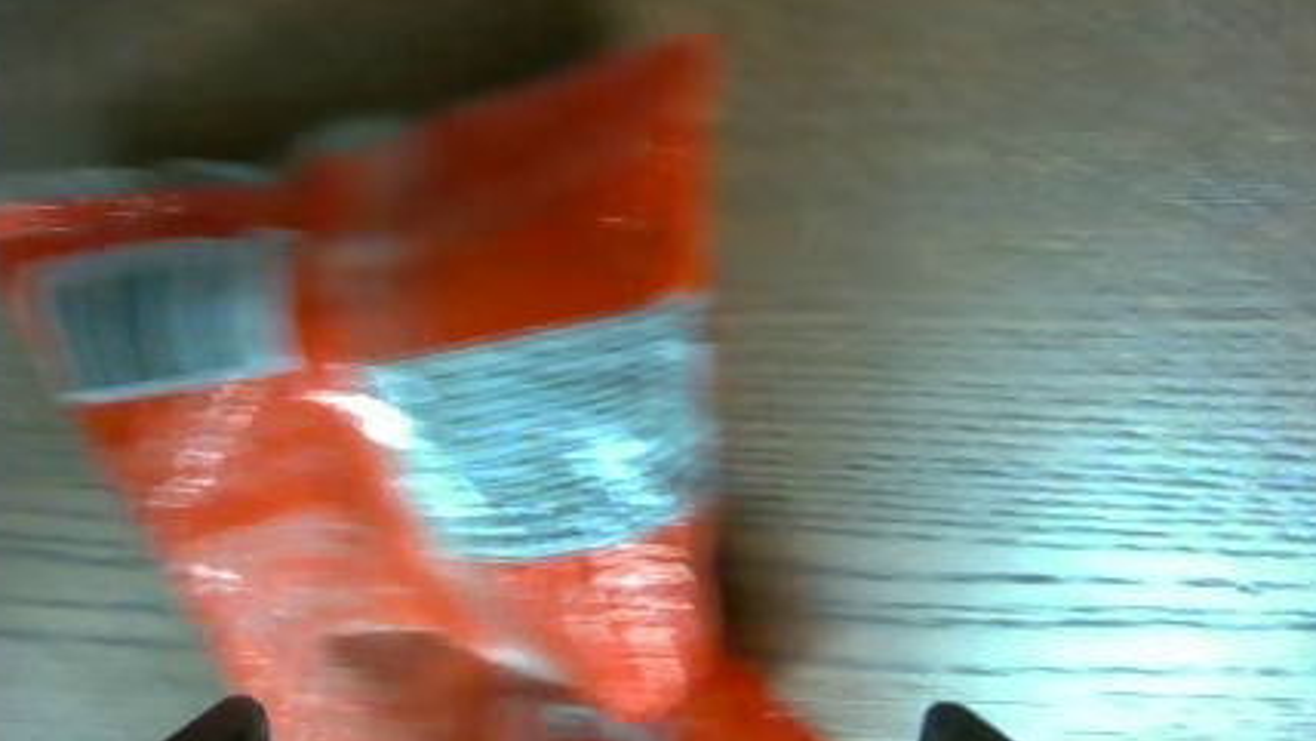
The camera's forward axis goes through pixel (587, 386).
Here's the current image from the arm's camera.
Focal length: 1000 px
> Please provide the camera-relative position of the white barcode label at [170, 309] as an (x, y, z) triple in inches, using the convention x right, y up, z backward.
-2.1, 0.4, -5.1
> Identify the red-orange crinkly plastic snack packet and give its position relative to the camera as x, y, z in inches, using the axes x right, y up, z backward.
-1.1, 0.2, -4.8
